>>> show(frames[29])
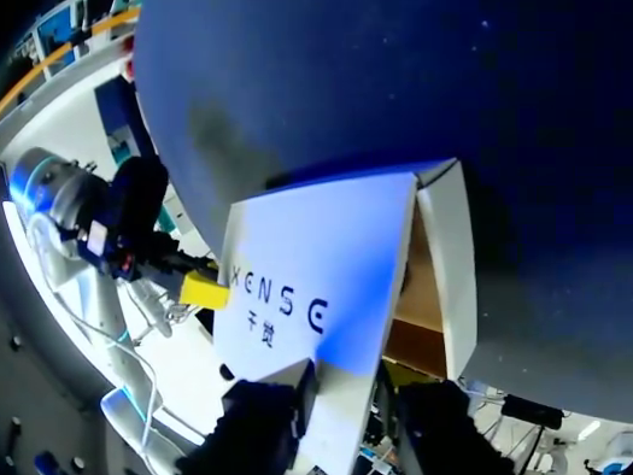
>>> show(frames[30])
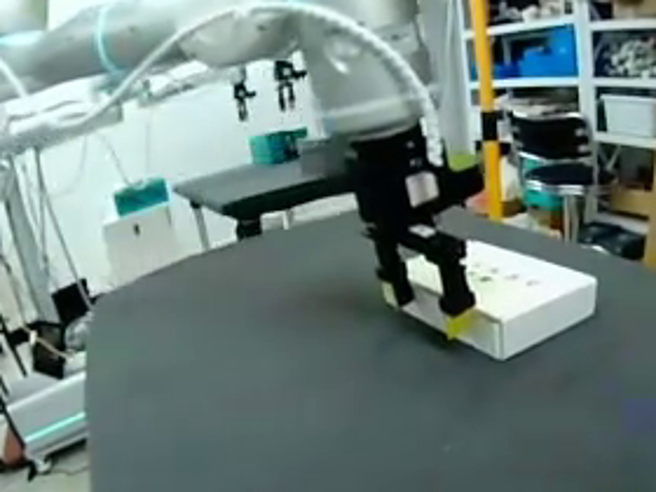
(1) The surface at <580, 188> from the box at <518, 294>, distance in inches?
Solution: 55.0
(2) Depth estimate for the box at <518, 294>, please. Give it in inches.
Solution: 17.8
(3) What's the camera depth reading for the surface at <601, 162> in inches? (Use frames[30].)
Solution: 106.2
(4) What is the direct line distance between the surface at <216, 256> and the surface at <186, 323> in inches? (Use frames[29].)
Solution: 108.4
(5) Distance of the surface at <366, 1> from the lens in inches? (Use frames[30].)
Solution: 12.7
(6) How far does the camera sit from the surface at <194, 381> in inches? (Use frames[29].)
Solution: 110.0
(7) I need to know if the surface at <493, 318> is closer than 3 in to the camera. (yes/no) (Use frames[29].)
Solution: No
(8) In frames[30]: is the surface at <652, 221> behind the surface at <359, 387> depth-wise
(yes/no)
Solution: Yes
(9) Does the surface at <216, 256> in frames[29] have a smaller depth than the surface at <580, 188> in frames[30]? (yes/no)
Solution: Yes
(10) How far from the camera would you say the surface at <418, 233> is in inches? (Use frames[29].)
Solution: 5.7
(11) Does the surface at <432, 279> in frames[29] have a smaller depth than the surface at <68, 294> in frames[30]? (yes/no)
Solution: Yes
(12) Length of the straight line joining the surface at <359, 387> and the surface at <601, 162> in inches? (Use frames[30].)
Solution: 113.6
